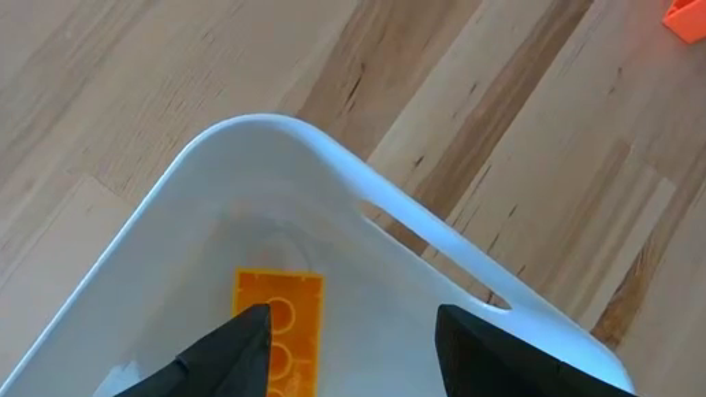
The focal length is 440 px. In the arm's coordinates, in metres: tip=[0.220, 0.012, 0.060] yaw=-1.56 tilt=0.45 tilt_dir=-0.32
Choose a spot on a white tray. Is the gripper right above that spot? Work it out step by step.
White tray: pixel (252, 203)
Where the gripper would land: (317, 309)
Gap right in the image ≈ -0.028 m
Gap up in the image ≈ 0.044 m
Image right, in the arm's axes = (cos(yaw), sin(yaw)) = (cos(-1.56), sin(-1.56)) = (0.011, -1.000)
Image up, in the arm's axes = (-sin(yaw), cos(yaw)) = (1.000, 0.011)
Move = gap right × image right + gap up × image up = -0.028 × (0.011, -1.000) + 0.044 × (1.000, 0.011) = (0.044, 0.028) m
Target = tip + move = (0.220, 0.012) + (0.044, 0.028) = (0.264, 0.040) m
Distance to move = √(0.044² + 0.028²) = 0.052 m
Lined up (within 0.02 m)? 0.052 ≥ 0.02, so no
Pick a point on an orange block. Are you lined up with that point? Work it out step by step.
Orange block: pixel (288, 289)
Where the gripper would land: (317, 309)
Gap right in the image ≈ -0.015 m
Gap up in the image ≈ 0.008 m
Image right, in the arm's axes = (cos(yaw), sin(yaw)) = (cos(-1.56), sin(-1.56)) = (0.011, -1.000)
Image up, in the arm's axes = (-sin(yaw), cos(yaw)) = (1.000, 0.011)
Move = gap right × image right + gap up × image up = -0.015 × (0.011, -1.000) + 0.008 × (1.000, 0.011) = (0.008, 0.015) m
Target = tip + move = (0.220, 0.012) + (0.008, 0.015) = (0.228, 0.027) m
Distance to move = √(0.008² + 0.015²) = 0.017 m
Lined up (within 0.02 m)? 0.017 < 0.02, so yes
